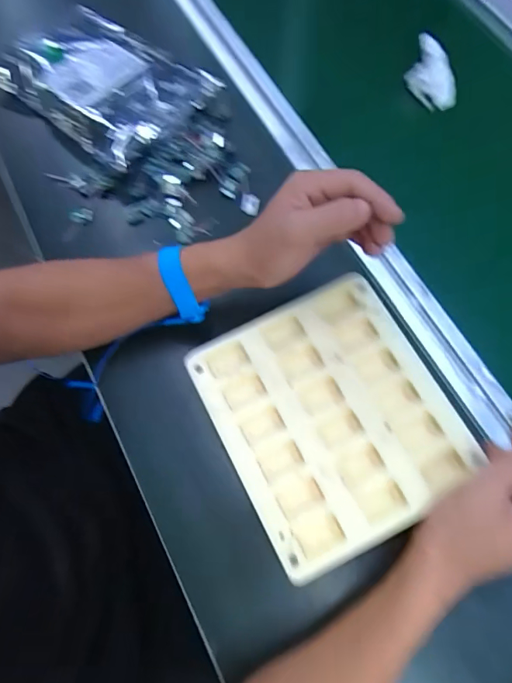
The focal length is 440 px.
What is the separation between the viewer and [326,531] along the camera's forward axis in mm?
328

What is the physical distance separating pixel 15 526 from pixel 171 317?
0.693 feet

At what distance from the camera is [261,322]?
38.9cm

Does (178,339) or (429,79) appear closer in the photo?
(178,339)

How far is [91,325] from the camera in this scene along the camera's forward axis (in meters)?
0.386

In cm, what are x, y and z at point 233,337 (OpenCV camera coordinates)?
(-2.0, -0.2, 38.7)

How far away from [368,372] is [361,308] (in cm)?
6.0

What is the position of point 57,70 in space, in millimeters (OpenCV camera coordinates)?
(-232, -317, 526)

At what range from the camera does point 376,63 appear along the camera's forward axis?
1151mm

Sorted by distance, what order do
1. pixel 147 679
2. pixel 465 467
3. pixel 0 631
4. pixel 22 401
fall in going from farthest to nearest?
pixel 22 401
pixel 147 679
pixel 465 467
pixel 0 631

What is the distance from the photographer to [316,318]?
1.277 ft

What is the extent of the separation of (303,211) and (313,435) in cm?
17.4

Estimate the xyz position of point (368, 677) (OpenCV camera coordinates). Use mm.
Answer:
(74, 223, 281)

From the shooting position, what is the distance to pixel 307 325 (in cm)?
38.6

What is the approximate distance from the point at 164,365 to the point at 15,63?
419 mm

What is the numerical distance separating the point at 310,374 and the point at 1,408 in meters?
0.373

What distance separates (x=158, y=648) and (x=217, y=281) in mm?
389

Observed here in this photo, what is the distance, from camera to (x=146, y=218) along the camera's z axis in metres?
0.493

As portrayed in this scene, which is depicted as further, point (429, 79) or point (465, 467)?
point (429, 79)

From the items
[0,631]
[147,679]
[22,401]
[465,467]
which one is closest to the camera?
[0,631]

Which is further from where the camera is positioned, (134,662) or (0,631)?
(134,662)

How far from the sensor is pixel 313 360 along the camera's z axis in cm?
37.7

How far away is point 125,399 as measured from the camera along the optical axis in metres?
0.484
